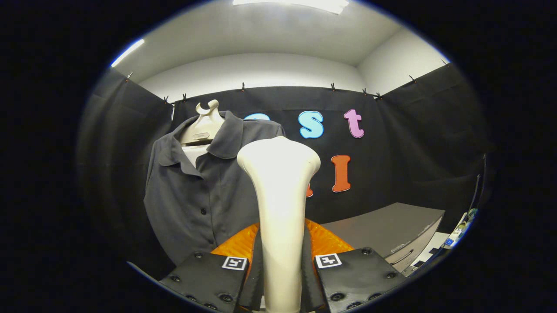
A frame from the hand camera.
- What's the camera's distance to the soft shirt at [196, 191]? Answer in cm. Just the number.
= 30.3
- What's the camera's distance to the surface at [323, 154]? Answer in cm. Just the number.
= 108.9
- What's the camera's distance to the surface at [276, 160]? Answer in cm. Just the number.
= 13.2
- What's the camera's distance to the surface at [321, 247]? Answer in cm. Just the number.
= 8.2
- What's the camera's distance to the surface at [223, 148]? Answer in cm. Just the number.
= 31.0
